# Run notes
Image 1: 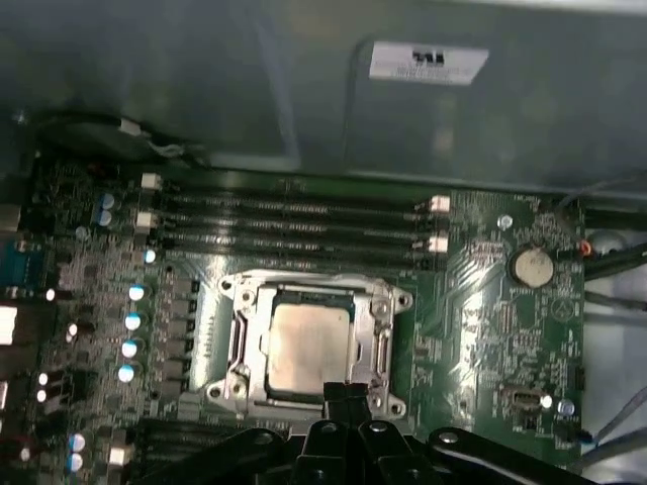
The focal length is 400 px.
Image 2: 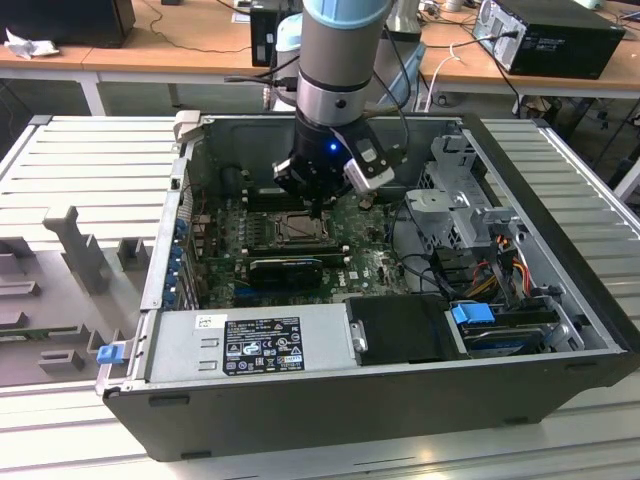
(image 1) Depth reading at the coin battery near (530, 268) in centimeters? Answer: about 20.7 cm
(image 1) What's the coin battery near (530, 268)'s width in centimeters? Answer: about 2.1 cm
